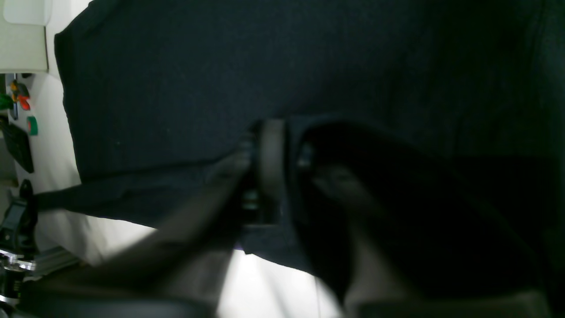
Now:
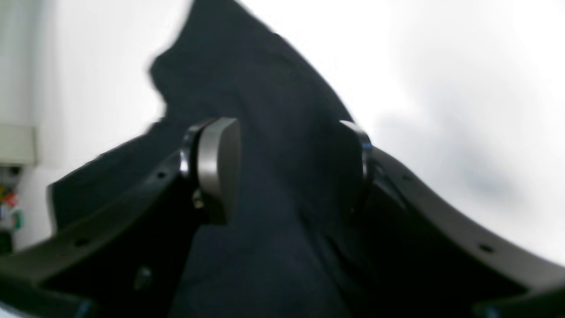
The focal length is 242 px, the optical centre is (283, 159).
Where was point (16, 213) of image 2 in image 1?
[33, 119]
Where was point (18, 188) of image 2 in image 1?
[31, 92]
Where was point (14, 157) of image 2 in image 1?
[16, 62]
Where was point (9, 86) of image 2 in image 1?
out of view
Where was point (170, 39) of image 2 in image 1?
out of view
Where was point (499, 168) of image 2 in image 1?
out of view
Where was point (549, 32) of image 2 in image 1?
out of view
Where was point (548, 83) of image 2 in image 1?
out of view
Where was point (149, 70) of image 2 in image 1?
out of view
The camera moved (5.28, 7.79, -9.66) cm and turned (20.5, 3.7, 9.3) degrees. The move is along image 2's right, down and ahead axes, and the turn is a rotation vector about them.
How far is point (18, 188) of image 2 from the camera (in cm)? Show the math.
Same point in image 1: (31, 92)
Lens distortion: too large to triangulate
Depth ≈ 71.1 cm
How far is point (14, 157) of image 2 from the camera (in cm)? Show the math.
Same point in image 1: (16, 62)
Lens distortion: too large to triangulate
Depth ≈ 59.1 cm
